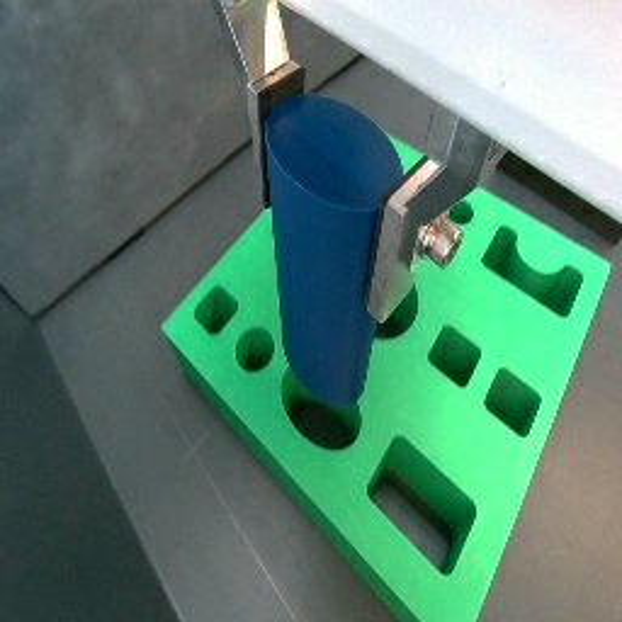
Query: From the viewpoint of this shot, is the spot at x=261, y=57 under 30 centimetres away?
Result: Yes
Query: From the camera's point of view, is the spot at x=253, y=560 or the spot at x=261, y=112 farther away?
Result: The spot at x=253, y=560
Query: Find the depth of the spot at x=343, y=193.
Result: 12.0 centimetres
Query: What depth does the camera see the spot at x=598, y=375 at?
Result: 28.6 centimetres
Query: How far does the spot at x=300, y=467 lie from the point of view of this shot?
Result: 22.0 centimetres
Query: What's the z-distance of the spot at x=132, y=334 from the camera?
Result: 32.9 centimetres
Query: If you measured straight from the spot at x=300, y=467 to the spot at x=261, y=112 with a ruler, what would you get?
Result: 14.7 centimetres
